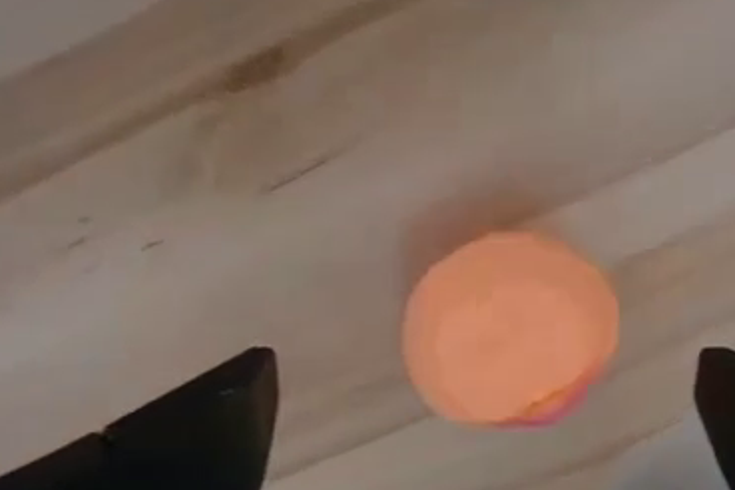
Along the gripper's axis, how far is the round peach-coloured toy fruit located at 508,327 ahead of the jaws?
(A) 0.062 m (B) 0.038 m
Answer: B
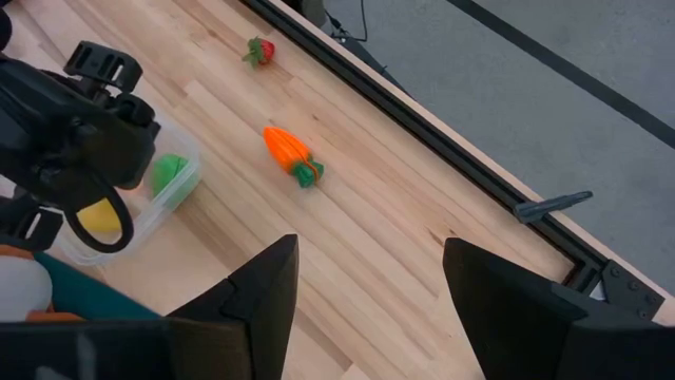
Along the gripper's axis, how far is the carrot located at 290,153 ahead of the jaws?
(A) 0.298 m (B) 0.109 m (C) 0.180 m (D) 0.066 m
Answer: A
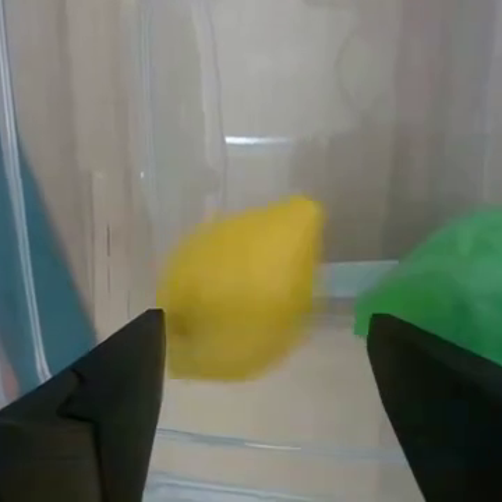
Along the gripper's axis, how far is the container located at 28,211 ahead of the jaws?
(A) 0.048 m (B) 0.029 m (C) 0.018 m (D) 0.079 m
Answer: D
